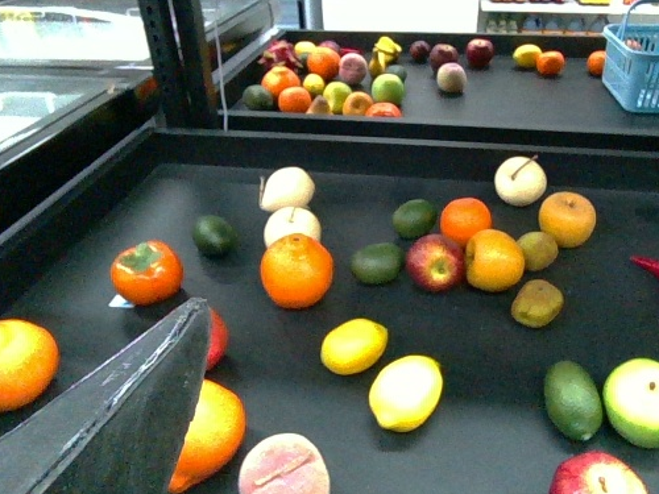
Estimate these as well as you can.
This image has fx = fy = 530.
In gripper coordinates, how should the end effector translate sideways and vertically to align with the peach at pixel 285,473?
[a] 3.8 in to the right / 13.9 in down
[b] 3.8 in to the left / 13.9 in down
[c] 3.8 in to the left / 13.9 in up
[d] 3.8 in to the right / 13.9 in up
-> b
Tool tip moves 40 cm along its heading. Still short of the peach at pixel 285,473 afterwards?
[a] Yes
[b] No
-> b
